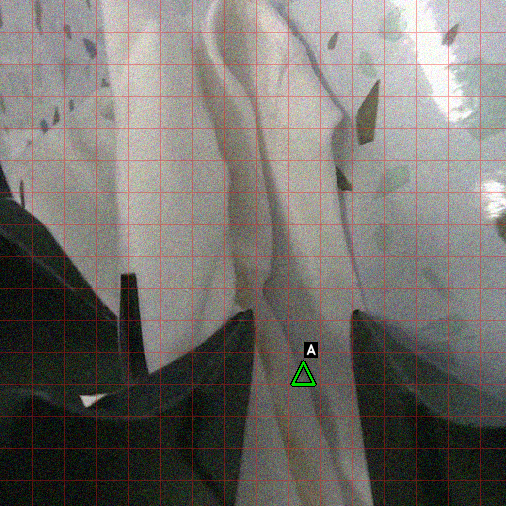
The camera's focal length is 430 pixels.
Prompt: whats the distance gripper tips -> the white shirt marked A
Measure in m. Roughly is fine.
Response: My estimate: 0.03 meters.

